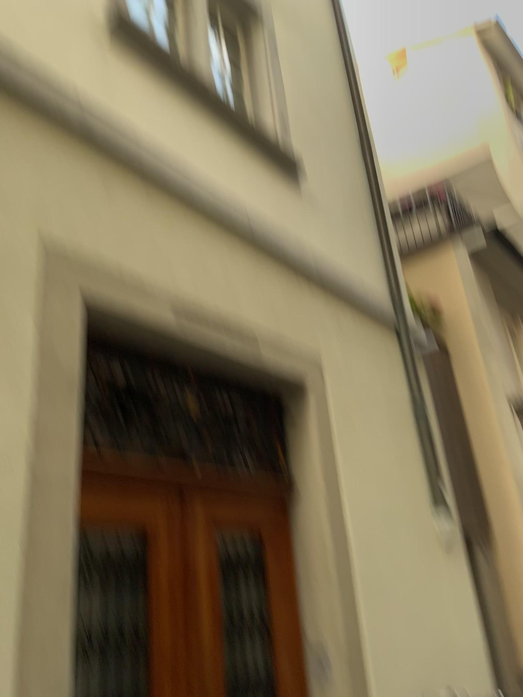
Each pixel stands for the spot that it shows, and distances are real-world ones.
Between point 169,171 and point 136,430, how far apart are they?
135cm

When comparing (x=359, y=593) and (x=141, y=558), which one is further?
(x=359, y=593)

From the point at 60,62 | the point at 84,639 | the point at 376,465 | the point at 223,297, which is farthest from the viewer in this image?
the point at 376,465

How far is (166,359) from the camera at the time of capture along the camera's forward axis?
10.1 feet

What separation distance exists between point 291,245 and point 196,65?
1.43 metres

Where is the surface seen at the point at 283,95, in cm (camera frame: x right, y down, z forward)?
(17, -211, 489)

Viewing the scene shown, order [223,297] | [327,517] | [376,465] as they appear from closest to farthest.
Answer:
[223,297] < [327,517] < [376,465]

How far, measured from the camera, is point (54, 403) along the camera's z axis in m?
2.12

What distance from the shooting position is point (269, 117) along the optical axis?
14.9ft

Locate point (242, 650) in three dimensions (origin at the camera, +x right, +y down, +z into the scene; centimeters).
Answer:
(-10, 152, 292)

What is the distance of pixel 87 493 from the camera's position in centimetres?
243

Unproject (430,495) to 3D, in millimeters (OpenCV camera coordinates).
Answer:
(1281, 1137, 4453)

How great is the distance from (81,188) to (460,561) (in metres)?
3.79

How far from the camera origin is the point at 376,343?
4609 millimetres

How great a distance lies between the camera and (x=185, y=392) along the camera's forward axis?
3.06 m

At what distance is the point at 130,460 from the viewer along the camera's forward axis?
8.45ft

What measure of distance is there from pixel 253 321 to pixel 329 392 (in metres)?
0.78

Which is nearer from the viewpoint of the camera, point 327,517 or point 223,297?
point 223,297

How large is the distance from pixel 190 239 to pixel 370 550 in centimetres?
212

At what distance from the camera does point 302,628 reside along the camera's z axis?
3.17m

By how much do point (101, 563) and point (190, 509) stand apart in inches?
21.2

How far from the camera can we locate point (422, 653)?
366cm
